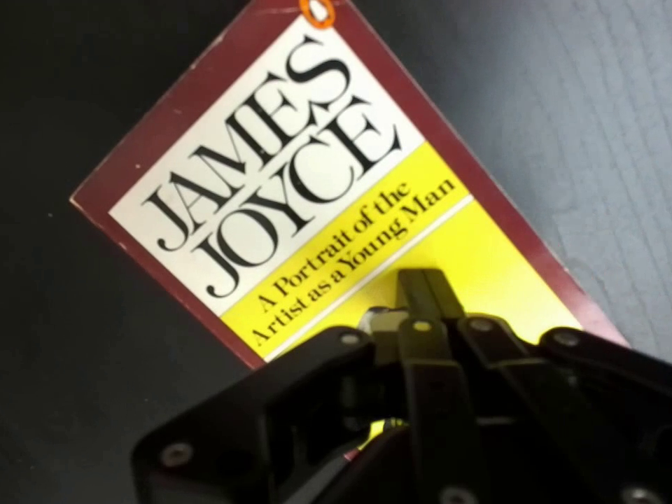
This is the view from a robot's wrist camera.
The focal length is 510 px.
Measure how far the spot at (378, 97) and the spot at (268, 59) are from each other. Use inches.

1.4

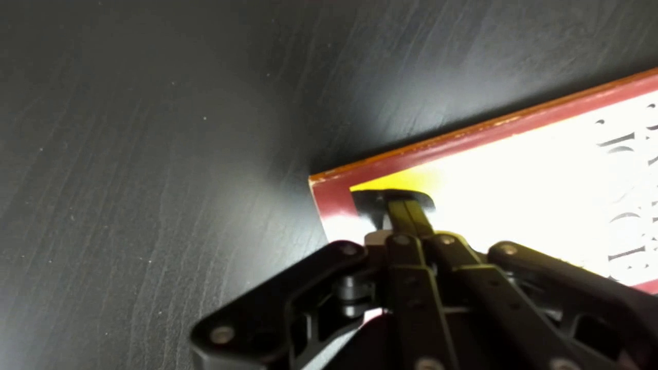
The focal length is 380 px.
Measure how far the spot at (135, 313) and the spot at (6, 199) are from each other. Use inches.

3.1

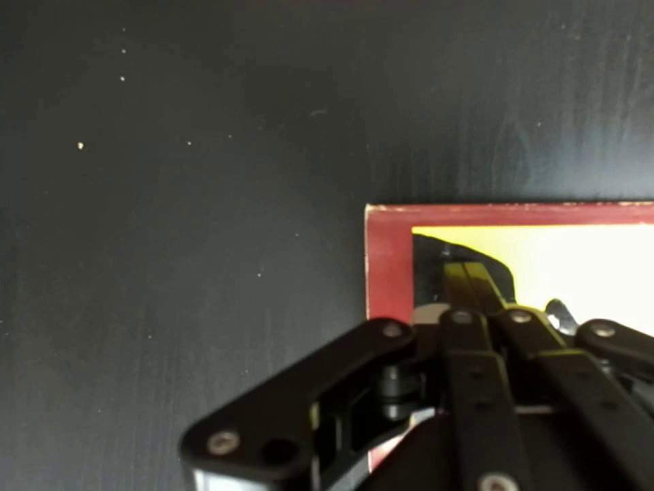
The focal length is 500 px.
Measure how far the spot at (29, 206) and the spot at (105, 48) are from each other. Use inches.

2.9

